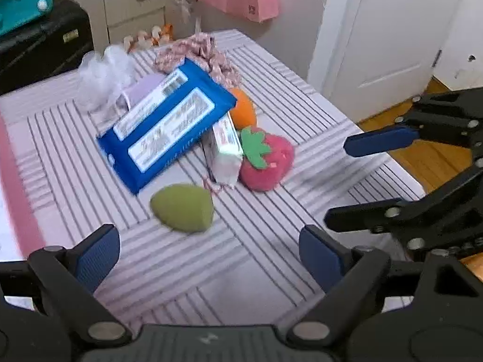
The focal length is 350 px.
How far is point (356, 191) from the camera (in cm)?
33.3
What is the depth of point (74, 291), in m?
0.073
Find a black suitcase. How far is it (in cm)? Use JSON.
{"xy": [39, 45], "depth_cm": 80.8}
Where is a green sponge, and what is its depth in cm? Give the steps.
Location: (182, 209)
Opposite edges: (150, 208), (213, 208)
Apparent span = 213 − 150 = 63 px
True span ≈ 5.4 cm
Distance from the camera = focal length × true span / apparent span = 350 × 5.4 / 63 = 30.0 cm
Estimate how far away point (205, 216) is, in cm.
28.4
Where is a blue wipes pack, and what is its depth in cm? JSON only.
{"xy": [166, 129], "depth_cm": 32.3}
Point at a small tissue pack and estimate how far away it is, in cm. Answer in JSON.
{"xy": [224, 150], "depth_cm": 30.3}
